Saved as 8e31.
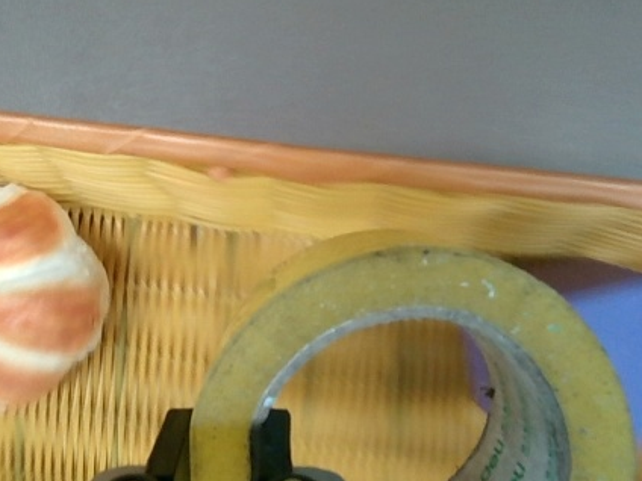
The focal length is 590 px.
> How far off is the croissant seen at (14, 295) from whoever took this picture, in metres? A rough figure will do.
The croissant seen at (14, 295) sits about 0.22 metres away.
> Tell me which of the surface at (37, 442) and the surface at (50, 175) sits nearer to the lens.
The surface at (50, 175), by the look of it.
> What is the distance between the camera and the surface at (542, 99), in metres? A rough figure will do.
The surface at (542, 99) sits about 0.28 metres away.
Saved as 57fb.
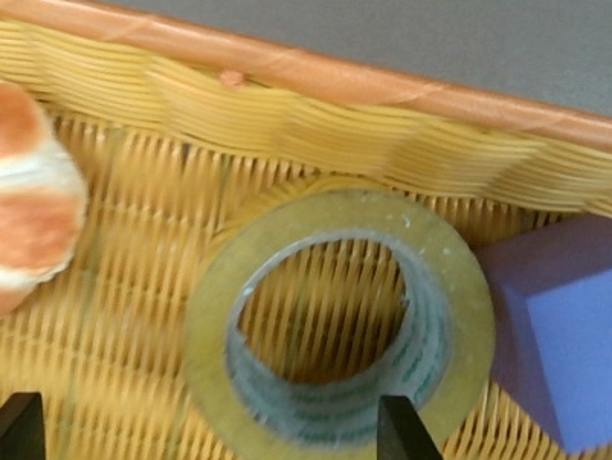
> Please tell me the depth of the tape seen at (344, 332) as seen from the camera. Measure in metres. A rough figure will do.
0.27 metres from the camera.
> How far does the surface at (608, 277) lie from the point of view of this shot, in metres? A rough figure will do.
It's 0.20 metres away.
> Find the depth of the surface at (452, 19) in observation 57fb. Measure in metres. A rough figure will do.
That's 0.25 metres.
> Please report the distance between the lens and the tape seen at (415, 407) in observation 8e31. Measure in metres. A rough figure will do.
Maybe 0.29 metres.
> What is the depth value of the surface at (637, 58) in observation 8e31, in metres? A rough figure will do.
0.28 metres from the camera.
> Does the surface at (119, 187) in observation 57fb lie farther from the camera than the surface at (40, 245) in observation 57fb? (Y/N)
Y
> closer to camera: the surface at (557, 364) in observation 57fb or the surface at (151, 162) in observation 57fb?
Closer: the surface at (557, 364) in observation 57fb
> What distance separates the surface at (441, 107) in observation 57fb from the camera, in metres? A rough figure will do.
The surface at (441, 107) in observation 57fb sits about 0.19 metres away.
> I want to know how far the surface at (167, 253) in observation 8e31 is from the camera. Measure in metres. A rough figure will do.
0.27 metres.
